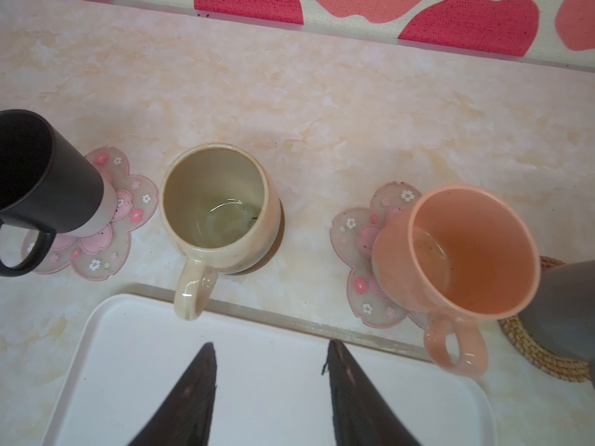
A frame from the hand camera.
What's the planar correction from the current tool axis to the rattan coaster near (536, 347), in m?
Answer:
Move 0.253 metres to the right and 0.125 metres down.
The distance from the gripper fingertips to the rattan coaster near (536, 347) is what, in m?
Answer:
I estimate 0.297 metres.
